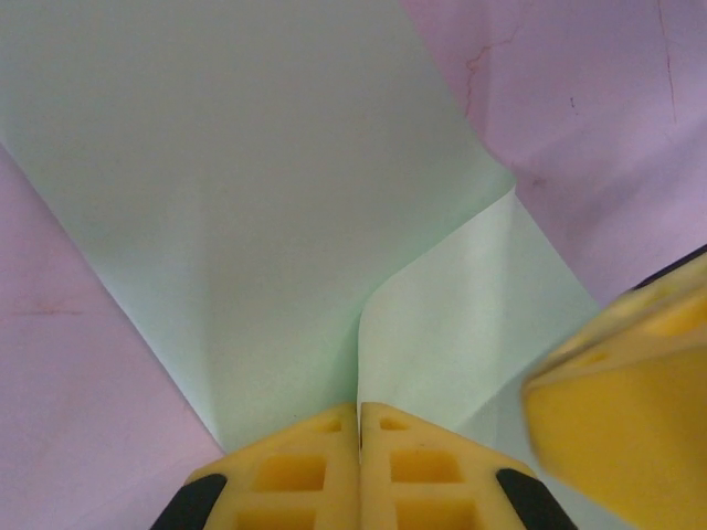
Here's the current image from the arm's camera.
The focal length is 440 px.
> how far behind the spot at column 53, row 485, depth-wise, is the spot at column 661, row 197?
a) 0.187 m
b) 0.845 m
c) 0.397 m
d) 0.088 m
d
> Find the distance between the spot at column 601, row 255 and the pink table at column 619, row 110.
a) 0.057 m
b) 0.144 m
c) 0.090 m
a
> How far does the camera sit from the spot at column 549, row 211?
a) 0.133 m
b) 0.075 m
a
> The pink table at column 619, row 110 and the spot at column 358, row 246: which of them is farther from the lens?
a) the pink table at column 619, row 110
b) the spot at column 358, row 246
a
